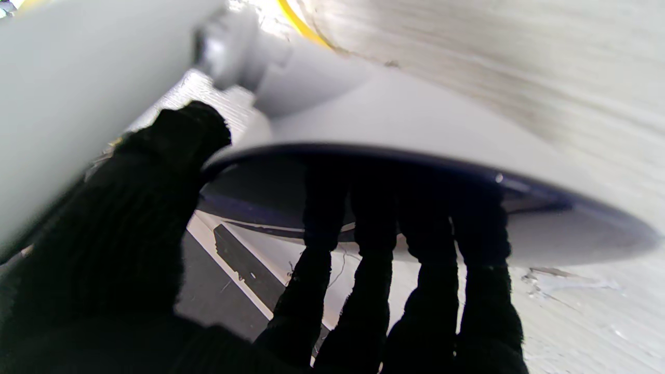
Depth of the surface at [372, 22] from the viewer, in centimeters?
11.2
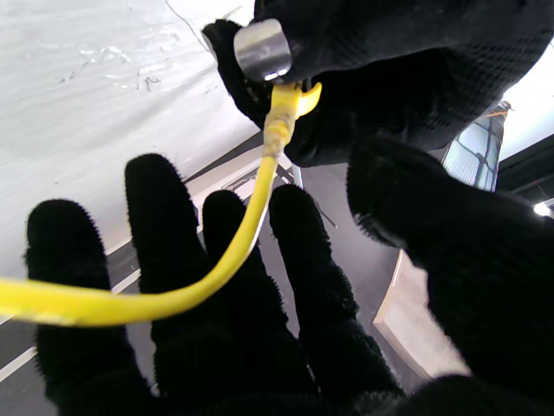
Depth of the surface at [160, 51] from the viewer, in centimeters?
24.0
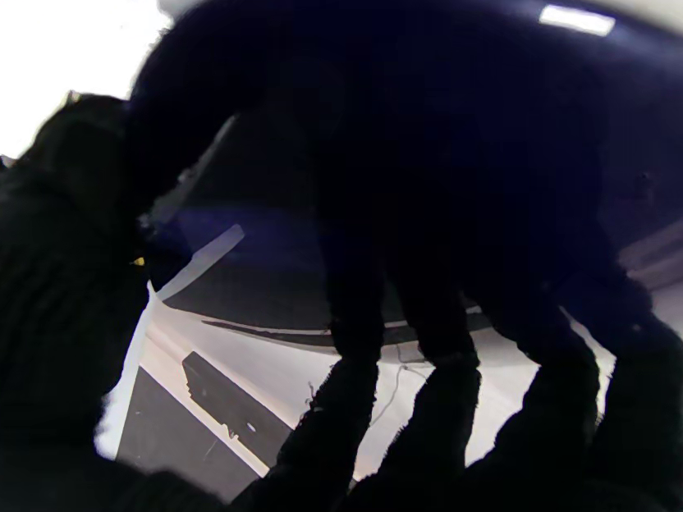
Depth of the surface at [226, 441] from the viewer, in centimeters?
56.1
